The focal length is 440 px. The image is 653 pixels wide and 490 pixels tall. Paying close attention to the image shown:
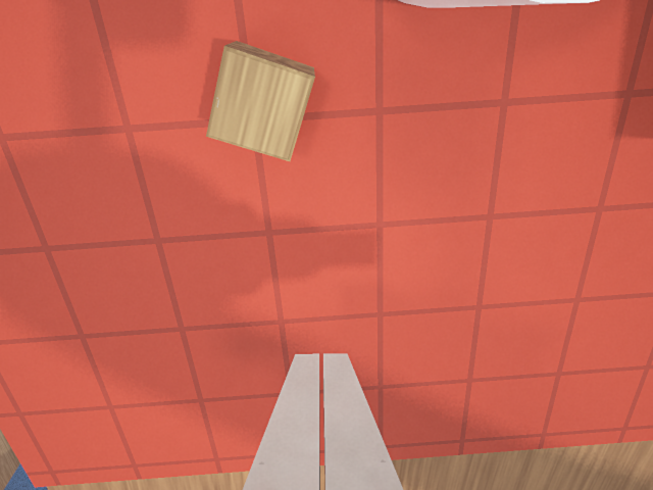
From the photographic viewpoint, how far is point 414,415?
0.227m

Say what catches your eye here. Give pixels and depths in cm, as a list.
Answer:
- cube (259, 100): 12.7 cm

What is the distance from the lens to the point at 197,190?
16.6 centimetres

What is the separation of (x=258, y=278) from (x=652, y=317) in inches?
7.13

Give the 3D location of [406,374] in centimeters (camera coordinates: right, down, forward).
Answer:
(3.9, 6.3, 21.4)

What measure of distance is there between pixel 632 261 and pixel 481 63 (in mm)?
111

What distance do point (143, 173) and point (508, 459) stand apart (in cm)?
24.1

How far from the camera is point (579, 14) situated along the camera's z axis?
143 millimetres

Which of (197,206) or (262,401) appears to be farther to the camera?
(262,401)

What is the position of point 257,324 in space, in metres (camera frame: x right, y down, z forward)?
(-0.031, 0.035, 0.196)

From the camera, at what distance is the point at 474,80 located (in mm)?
151

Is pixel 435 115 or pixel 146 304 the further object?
pixel 146 304

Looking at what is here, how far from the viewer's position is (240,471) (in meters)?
0.242

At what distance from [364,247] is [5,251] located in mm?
143

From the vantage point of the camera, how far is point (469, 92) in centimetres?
15.3

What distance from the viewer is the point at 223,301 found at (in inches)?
7.47

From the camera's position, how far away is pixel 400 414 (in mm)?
227

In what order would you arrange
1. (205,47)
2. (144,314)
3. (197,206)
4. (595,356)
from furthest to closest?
(595,356) → (144,314) → (197,206) → (205,47)
